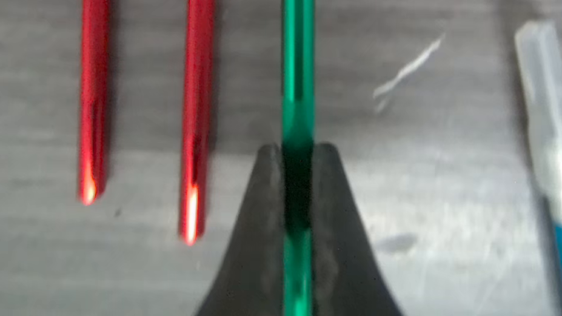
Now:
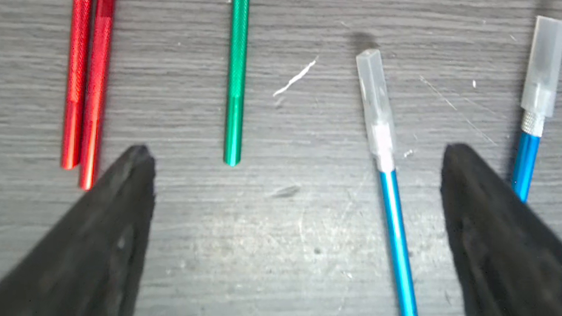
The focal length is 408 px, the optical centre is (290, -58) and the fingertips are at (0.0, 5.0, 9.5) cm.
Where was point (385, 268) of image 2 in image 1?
out of view
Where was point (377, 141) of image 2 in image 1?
[557, 174]
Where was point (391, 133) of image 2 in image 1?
out of view
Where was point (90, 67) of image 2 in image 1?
[96, 48]
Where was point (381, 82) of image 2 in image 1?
[561, 78]
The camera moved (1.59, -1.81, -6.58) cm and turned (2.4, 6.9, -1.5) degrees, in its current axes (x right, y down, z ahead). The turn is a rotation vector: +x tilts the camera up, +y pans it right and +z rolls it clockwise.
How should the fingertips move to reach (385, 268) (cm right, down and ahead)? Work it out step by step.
Same point in image 1: out of view, so can't triangulate
Depth ≈ 18.2 cm
Right of the camera ≈ 4.2 cm
Down from the camera ≈ 13.7 cm
Offset = (right, down, depth) - fingertips = (4.2, 13.7, 18.2) - (0.0, 5.0, 9.5) = (4.2, 8.7, 8.7) cm
Would closing now pinch that exact spot? no
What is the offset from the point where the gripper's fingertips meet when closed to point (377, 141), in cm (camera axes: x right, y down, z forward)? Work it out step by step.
Same point in image 1: (557, 174)
Lens distortion: small
Corrected for the turn = (557, 174) rotated by (-2.4, -6.9, 1.5) degrees = (491, 187)
Shift in x = 491 - 377 = 114 px
Pixels from centre = 491 - 290 = 201 px
Depth = (focal length · move right - pixels from centre · move ahead) / shift = (408 · 1.59 - 201 · (-6.58)) / 114 = (648.72 - (-1322.58)) / 114 = 1971.3 / 114 = 17.3 cm
Right of the camera ≈ 3.7 cm
Down from the camera ≈ 7.9 cm
Offset = (right, down, depth) - fingertips = (3.7, 7.9, 17.3) - (0.0, 5.0, 9.5) = (3.7, 2.9, 7.8) cm
Would closing now pinch that exact spot? no
